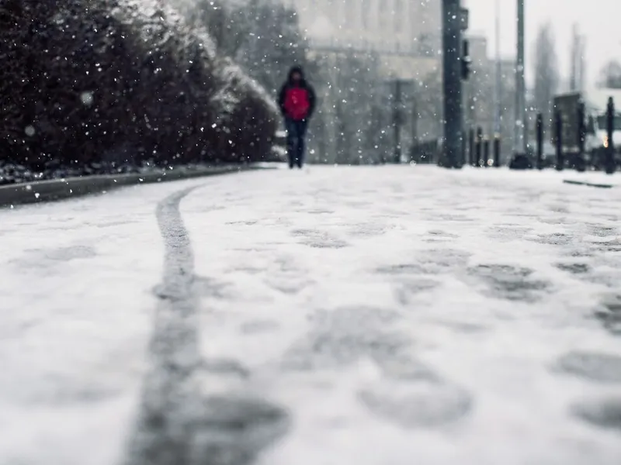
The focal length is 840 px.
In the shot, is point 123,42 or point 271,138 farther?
point 271,138

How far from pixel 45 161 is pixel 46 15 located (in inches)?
69.1

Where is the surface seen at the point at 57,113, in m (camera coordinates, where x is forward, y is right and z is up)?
(10.09, -3.02, 1.43)

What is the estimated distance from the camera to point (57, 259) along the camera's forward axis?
4.62m

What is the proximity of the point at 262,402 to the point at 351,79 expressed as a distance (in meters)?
54.5

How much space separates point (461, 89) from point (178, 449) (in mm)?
17998

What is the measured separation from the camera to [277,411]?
2082 millimetres

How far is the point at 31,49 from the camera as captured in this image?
30.7 feet

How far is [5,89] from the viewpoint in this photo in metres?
8.89

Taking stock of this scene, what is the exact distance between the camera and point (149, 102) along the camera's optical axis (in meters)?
12.4

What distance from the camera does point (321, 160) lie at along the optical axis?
52562mm

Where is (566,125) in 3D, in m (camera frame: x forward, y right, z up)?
(28.44, 8.62, 3.62)

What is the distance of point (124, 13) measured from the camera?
1158cm

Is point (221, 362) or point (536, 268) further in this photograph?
point (536, 268)

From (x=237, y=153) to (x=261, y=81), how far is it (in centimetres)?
2458

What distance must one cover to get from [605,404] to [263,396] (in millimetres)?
869

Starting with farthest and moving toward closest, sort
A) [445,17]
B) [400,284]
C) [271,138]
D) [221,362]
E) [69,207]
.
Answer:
[271,138], [445,17], [69,207], [400,284], [221,362]

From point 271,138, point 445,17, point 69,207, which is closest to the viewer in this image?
point 69,207

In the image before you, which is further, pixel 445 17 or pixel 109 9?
pixel 445 17

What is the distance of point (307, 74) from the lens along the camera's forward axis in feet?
152

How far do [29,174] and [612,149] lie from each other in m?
8.65

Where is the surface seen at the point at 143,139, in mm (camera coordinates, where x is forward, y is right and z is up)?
(13195, -2617, 1451)

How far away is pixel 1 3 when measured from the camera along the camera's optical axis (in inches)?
341
